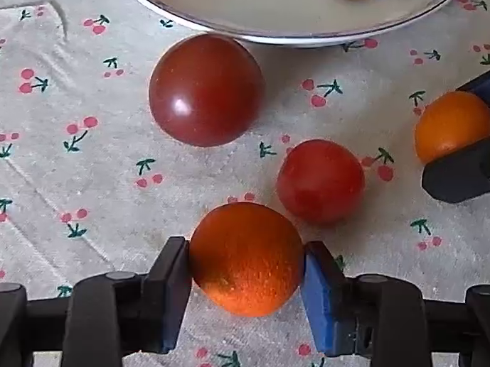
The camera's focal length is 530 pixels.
Input: Would a 1 centimetre slot accommodate the dark red tomato near (321, 175) widthwise? (Y/N)
Output: N
